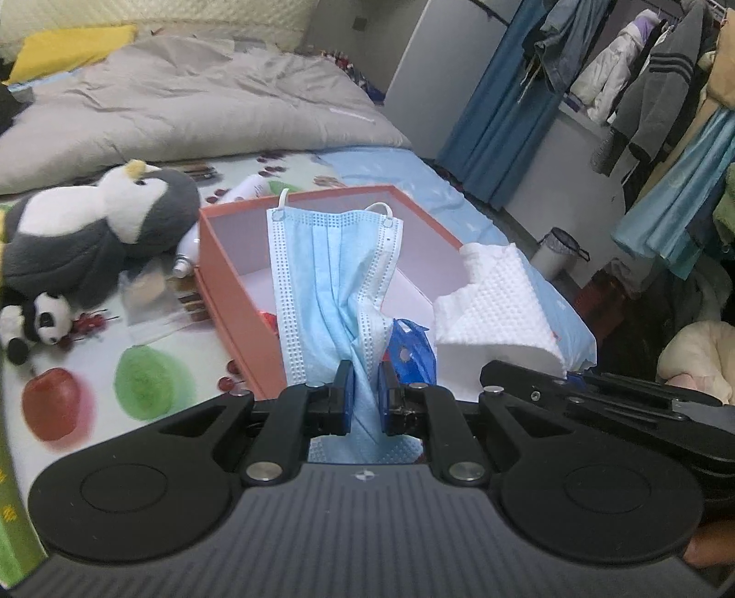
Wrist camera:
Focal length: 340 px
the surface at (276, 112) range from camera (cm) ... 66.9
measured depth of the surface at (500, 183) (cm) ... 219.0
the surface at (492, 125) range from camera (cm) ... 207.1
the surface at (354, 235) distance from lens (cm) ... 20.5
camera range to the surface at (527, 199) (cm) ... 219.6
distance from camera to the surface at (135, 98) (cm) ... 58.1
Distance (the surface at (135, 98), the surface at (527, 199)) (cm) ... 233.7
measured depth of the surface at (108, 325) (cm) ... 32.0
